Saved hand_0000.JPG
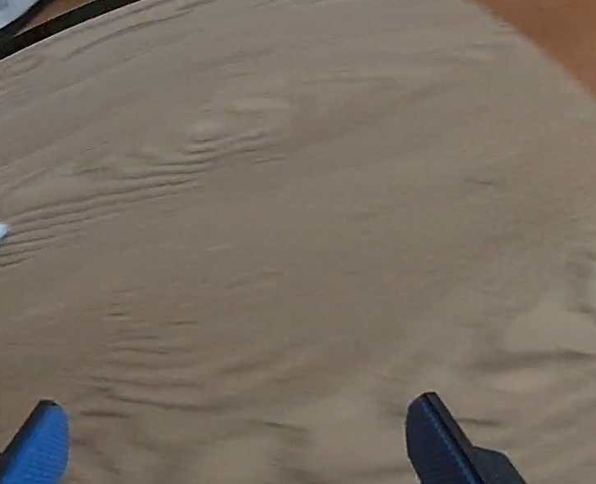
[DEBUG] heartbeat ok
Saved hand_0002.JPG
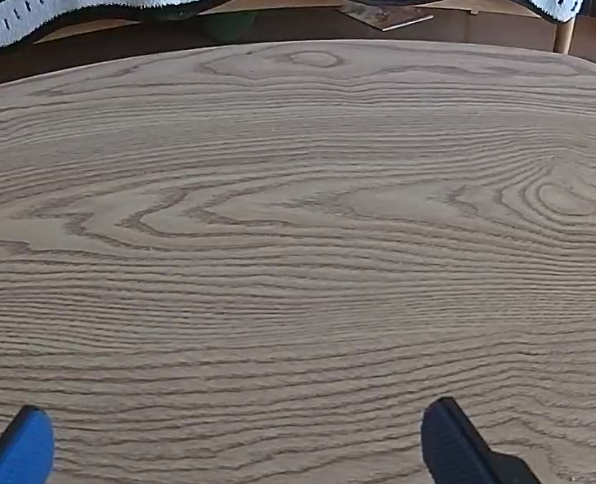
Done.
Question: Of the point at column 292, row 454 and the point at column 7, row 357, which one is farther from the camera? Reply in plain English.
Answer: That would be the point at column 7, row 357.

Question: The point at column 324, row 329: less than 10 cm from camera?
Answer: No.

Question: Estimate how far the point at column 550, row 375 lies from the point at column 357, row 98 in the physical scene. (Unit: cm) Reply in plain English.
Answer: Somewhere around 23.0 cm.

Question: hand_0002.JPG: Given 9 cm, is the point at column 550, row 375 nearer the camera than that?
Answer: No.

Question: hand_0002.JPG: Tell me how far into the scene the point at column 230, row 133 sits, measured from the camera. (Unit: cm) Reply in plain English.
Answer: The point at column 230, row 133 sits about 32.5 cm away.

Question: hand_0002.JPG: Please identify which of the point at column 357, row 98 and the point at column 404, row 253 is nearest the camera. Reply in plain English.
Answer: That would be the point at column 404, row 253.

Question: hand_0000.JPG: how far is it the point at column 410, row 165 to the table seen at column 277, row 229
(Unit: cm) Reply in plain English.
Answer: Looks like 6.8 cm.

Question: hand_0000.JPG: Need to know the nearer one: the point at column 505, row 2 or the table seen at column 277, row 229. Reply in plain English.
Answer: The table seen at column 277, row 229 is in front.

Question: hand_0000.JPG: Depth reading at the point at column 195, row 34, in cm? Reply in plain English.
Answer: It's about 32.2 cm away.

